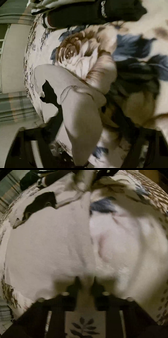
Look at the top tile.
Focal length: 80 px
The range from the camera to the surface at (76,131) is 7.9 cm.
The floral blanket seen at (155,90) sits 8.4 cm from the camera.
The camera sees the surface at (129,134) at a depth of 5.6 cm.
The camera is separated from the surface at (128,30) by 10.4 cm.
